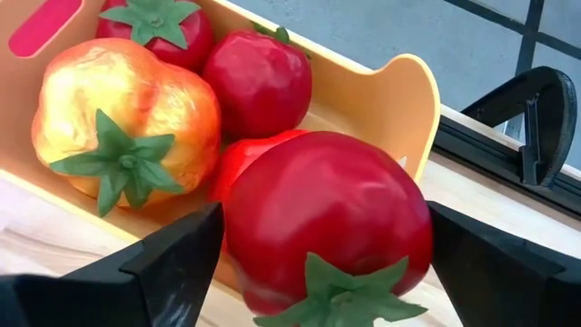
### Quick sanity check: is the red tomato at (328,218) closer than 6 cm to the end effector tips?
Yes.

